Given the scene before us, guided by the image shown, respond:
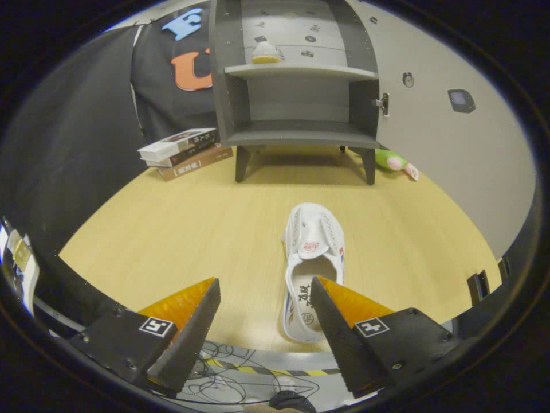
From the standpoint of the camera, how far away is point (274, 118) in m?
0.348

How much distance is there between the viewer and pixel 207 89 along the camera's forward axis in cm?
37.7

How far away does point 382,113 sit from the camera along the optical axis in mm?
178

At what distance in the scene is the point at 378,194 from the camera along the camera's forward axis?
0.808ft

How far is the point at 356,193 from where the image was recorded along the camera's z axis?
0.249 m

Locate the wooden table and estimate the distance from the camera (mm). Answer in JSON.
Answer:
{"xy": [188, 229], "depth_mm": 195}

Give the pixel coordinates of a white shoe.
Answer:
(311,252)

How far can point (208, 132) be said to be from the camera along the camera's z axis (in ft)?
1.098

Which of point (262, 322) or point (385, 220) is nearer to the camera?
point (262, 322)

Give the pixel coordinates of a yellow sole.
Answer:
(266, 53)

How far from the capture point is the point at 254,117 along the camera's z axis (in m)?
0.346

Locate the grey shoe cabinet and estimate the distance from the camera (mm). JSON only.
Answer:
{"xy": [301, 86], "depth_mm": 300}

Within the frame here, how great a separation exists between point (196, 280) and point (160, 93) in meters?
0.571

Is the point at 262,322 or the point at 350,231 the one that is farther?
the point at 350,231

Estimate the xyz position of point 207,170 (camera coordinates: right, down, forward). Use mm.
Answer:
(-123, -76, 323)

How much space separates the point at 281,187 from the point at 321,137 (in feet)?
0.318

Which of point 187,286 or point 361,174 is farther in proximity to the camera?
point 361,174

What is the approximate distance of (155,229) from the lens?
0.639ft

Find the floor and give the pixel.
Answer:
[234,379]

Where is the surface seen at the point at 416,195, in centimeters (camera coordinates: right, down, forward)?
(22.8, -2.3, 24.0)

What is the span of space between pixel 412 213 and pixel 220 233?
24.5 cm

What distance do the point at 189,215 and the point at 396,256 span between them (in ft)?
0.788
